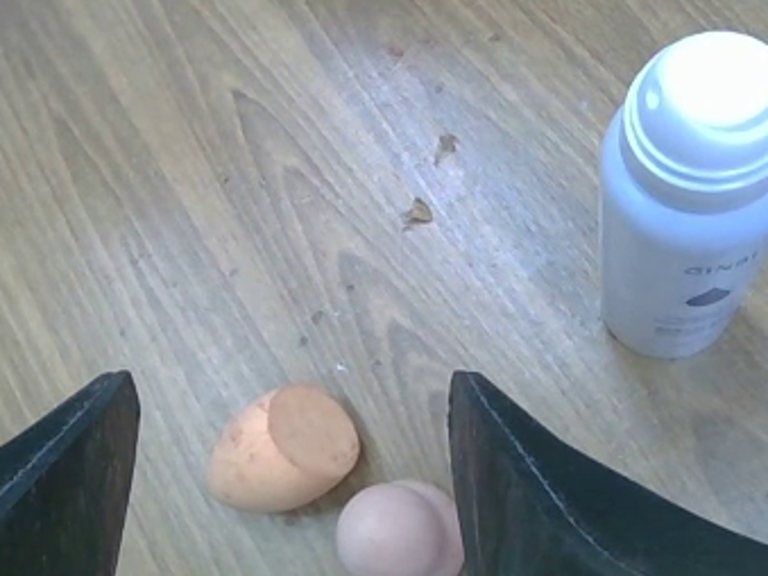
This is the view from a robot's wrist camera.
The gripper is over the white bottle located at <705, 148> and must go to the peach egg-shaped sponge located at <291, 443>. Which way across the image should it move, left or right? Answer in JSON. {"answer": "left"}
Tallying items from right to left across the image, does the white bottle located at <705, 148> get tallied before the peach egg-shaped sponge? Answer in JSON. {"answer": "yes"}
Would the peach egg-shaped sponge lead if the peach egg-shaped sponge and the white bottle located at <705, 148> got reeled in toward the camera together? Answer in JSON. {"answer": "no"}
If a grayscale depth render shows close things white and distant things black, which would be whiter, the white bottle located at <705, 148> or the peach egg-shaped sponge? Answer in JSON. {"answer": "the white bottle"}
